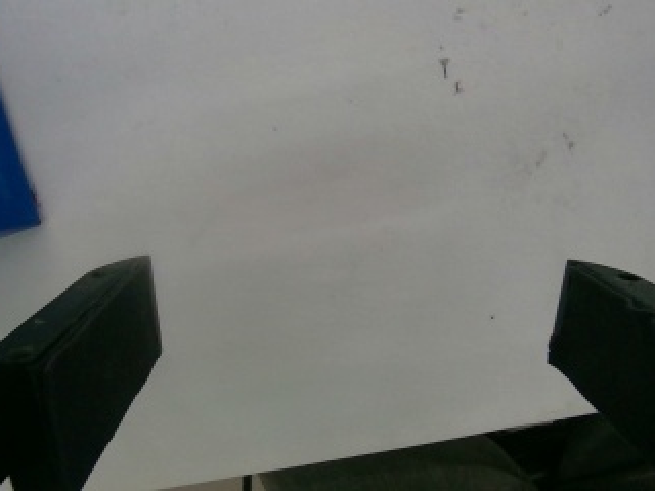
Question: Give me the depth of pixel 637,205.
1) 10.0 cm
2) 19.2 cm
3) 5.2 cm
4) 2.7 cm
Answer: 2) 19.2 cm

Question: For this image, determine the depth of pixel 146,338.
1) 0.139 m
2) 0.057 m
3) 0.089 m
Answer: 3) 0.089 m

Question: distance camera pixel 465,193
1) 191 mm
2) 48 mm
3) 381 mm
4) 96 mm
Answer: 1) 191 mm

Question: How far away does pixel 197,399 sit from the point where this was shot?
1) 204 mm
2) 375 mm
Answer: 1) 204 mm

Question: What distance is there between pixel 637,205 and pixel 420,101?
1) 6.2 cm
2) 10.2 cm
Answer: 2) 10.2 cm

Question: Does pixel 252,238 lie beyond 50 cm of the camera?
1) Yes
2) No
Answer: 2) No

